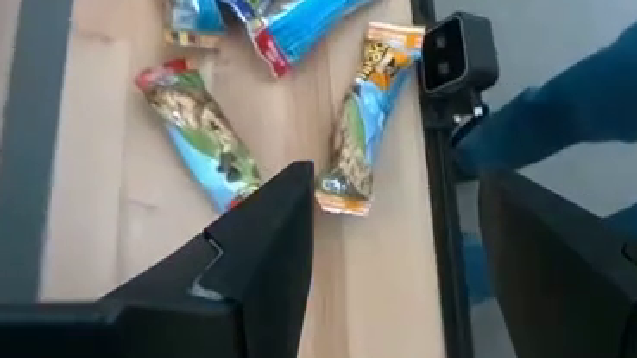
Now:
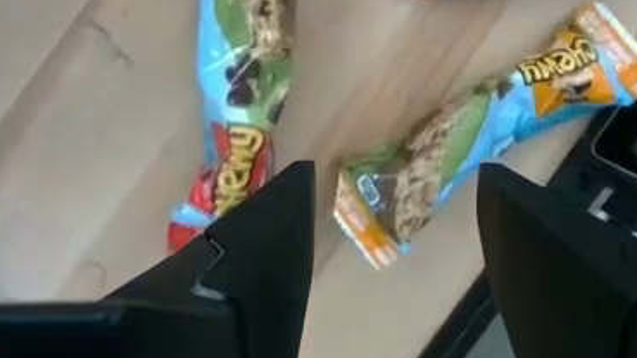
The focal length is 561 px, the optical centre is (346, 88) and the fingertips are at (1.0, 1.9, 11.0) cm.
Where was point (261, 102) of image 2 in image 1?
[245, 171]
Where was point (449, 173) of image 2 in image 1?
[363, 145]
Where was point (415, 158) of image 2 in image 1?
[341, 151]
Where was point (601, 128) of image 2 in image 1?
[423, 76]
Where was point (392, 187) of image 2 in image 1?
[341, 172]
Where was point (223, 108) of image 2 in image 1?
[228, 186]
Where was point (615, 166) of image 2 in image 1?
[440, 88]
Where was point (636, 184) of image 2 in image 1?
[455, 88]
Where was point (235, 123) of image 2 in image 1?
[240, 189]
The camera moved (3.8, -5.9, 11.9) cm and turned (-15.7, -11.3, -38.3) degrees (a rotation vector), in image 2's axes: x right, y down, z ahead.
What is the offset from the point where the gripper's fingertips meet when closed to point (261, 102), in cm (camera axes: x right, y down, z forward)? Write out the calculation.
In image 1: (245, 171)
Lens distortion: small
Corrected for the turn = (245, 171) rotated by (15.7, 11.3, 38.3) degrees = (370, -17)
Shift in y = -17 - 102 = -119 px
Pixels from centre = -17 - 88 = -105 px
Depth = (focal length · move down - pixels from centre · move ahead) / shift = (561 · (-5.9) - (-105) · 11.9) / (-119) = (-3309.9 - (-1249.5)) / (-119) = -2060.4 / (-119) = 17.3 cm
Right of the camera = (x - centre x) · depth / focal length = (261 - 346) · 17.3 / 561 = -2.6 cm
Down from the camera = (y - centre y) · depth / focal length = (102 - 88) · 17.3 / 561 = 0.4 cm
Offset = (right, down, depth) - fingertips = (-2.6, 0.4, 17.3) - (1.0, 1.9, 11.0) = (-3.6, -1.5, 6.3) cm
Is that point where the fingertips would close? no
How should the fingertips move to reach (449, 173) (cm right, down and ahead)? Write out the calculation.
In image 1: (363, 145)
Lens distortion: small
Corrected for the turn = (363, 145) rotated by (15.7, 11.3, 38.3) degrees = (479, 36)
Shift in y = 36 - 173 = -137 px
Pixels from centre = 36 - 88 = -52 px
Depth = (focal length · move down - pixels from centre · move ahead) / shift = (561 · (-5.9) - (-52) · 11.9) / (-137) = (-3309.9 - (-618.8)) / (-137) = -2691.1 / (-137) = 19.6 cm
Right of the camera = (x - centre x) · depth / focal length = (449 - 346) · 19.6 / 561 = 3.6 cm
Down from the camera = (y - centre y) · depth / focal length = (173 - 88) · 19.6 / 561 = 3.0 cm
Offset = (right, down, depth) - fingertips = (3.6, 3.0, 19.6) - (1.0, 1.9, 11.0) = (2.6, 1.1, 8.6) cm
Is that point where the fingertips would close? no
